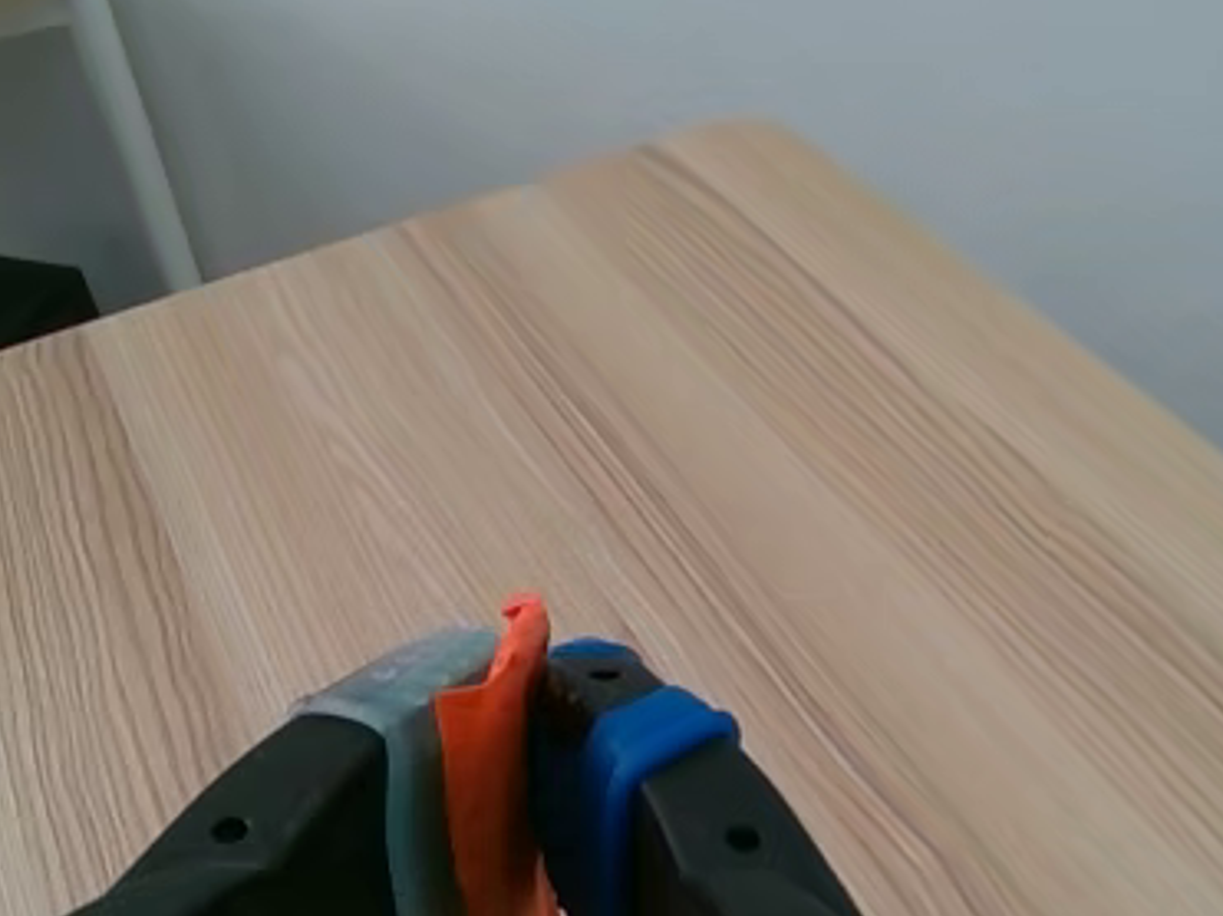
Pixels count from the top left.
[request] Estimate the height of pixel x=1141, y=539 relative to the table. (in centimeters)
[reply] 0.0
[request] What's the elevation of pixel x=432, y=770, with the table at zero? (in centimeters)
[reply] 27.8
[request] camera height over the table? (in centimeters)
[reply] 36.4
